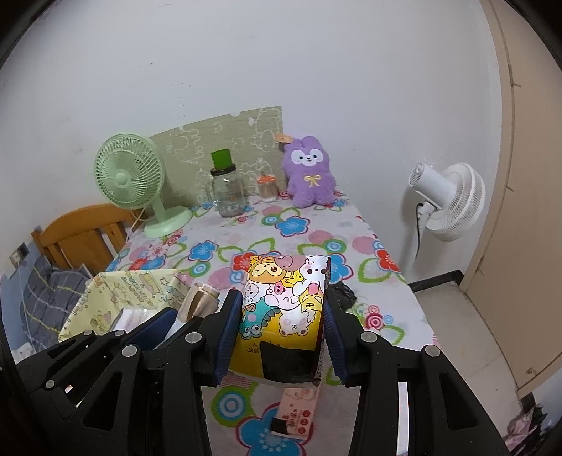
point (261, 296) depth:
0.112m
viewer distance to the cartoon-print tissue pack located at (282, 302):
0.108m
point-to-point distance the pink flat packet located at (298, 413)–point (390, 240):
0.860m
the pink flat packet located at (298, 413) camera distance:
0.176m
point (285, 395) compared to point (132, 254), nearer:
Point (285, 395)
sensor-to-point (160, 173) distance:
0.490m
